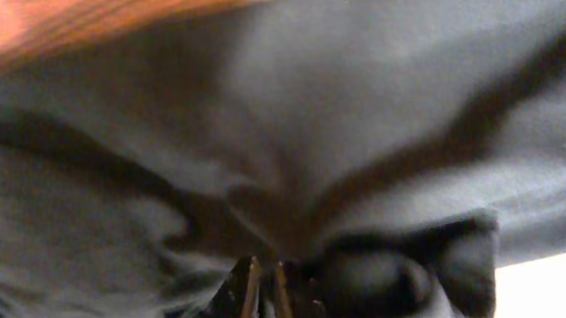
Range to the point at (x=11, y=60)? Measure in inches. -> I'd say 3.8 inches.
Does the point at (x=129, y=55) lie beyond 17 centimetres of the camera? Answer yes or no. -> No
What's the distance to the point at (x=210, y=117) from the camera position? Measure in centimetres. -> Maybe 10.6 centimetres.
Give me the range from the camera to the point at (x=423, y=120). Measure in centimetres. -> 11.6 centimetres, roughly.
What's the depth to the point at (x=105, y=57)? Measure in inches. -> Its depth is about 3.7 inches.
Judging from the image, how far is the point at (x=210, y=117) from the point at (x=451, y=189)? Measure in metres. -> approx 0.094 metres
